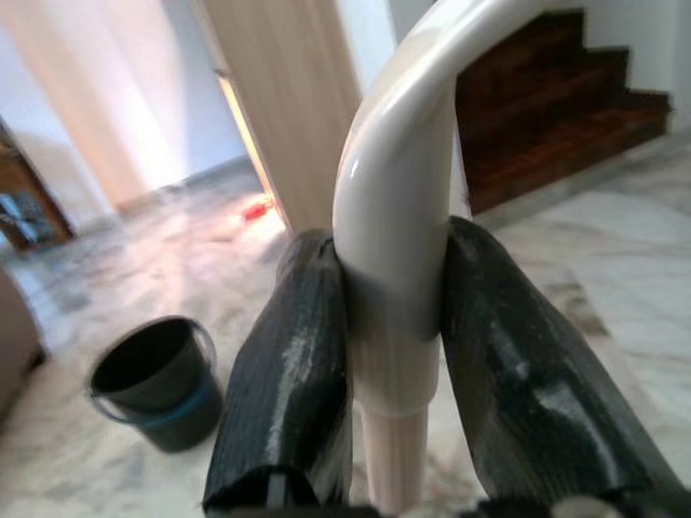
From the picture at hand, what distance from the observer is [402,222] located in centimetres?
7.1

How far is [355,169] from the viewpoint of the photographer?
0.068 metres

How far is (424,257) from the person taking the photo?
0.076 meters

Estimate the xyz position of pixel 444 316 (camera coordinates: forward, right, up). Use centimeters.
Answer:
(8.1, 1.9, -1.2)

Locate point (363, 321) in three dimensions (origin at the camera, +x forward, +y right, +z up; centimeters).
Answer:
(8.4, 0.4, -1.4)

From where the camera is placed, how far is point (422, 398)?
0.103 m

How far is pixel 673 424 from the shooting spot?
0.843 m

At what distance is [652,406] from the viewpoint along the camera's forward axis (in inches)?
34.32

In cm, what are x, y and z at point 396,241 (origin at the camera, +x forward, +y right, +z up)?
(7.2, 0.9, 0.1)

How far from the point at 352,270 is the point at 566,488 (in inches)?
2.19

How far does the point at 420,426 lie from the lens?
0.113 meters

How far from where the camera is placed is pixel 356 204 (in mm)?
71

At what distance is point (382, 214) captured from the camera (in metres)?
0.070

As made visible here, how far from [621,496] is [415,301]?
4.7cm

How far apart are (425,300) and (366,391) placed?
0.032m

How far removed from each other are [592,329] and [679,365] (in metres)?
0.173

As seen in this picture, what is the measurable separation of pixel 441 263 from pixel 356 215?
0.019 meters
